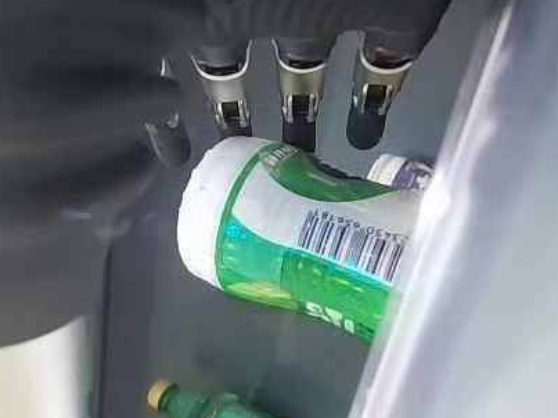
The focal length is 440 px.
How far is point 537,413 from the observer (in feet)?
0.299

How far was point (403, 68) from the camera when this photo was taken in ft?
0.365

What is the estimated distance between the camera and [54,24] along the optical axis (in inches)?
1.77

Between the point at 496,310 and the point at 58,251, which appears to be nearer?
the point at 58,251

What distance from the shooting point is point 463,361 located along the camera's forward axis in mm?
86

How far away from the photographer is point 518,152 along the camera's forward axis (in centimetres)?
7.4

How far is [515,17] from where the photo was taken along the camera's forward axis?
10.1 cm

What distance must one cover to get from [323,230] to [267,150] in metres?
0.037

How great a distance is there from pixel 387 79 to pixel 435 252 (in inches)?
1.85

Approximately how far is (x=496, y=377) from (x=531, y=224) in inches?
1.40

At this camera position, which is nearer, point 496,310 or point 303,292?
point 496,310

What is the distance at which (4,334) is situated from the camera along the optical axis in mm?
65

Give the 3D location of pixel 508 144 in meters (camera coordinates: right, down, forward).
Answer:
(0.039, -0.011, 0.076)

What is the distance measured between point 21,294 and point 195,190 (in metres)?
0.078

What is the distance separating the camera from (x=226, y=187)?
0.135m

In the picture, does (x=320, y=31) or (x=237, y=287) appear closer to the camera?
(x=320, y=31)

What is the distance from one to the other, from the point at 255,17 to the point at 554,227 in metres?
0.059

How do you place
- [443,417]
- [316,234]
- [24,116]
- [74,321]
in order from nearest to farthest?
[24,116]
[74,321]
[443,417]
[316,234]

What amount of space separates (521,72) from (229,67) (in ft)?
0.245

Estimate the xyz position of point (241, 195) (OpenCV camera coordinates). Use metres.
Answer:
(-0.011, -0.004, 0.134)

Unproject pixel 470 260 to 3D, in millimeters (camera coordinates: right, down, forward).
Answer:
(35, 10, 81)

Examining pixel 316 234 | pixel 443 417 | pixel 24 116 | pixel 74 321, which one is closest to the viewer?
pixel 24 116

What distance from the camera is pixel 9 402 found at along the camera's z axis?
0.072m
